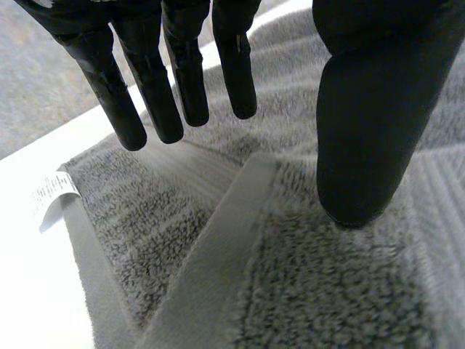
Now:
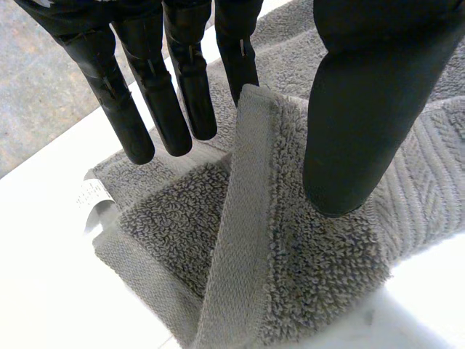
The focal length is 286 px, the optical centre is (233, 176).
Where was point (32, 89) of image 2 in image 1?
[16, 83]
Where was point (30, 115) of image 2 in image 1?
[10, 112]
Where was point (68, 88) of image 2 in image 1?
[57, 86]
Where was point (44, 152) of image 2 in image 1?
[21, 153]
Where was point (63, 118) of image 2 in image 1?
[48, 119]
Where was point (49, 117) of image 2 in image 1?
[31, 115]
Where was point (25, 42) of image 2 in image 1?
[15, 32]
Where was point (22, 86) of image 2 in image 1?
[5, 78]
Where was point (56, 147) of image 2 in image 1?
[35, 149]
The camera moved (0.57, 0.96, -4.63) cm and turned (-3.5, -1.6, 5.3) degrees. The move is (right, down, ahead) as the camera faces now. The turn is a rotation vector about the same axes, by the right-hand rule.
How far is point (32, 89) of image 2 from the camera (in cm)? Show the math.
Same point in image 1: (16, 83)
Lens distortion: small
With the camera's turn undone = (16, 83) rotated by (3.5, 1.6, -5.3) degrees = (16, 86)
Parallax in x = 16 - 32 = -16 px
Pixels from centre = 16 - 233 = -217 px
Depth = (focal length × move right - pixels from centre × move ahead) / parallax = (286 × 0.57 - (-217) × (-4.63)) / (-16) = (163.02 - 1004.71) / (-16) = -841.69 / (-16) = 52.6 cm
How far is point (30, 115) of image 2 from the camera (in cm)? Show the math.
Same point in image 1: (10, 112)
Lens distortion: small
With the camera's turn undone = (10, 112) rotated by (3.5, 1.6, -5.3) degrees = (14, 115)
Parallax in x = 14 - 30 = -16 px
Pixels from centre = 14 - 233 = -219 px
Depth = (focal length × move right - pixels from centre × move ahead) / parallax = (286 × 0.57 - (-219) × (-4.63)) / (-16) = (163.02 - 1013.97) / (-16) = -850.95 / (-16) = 53.2 cm
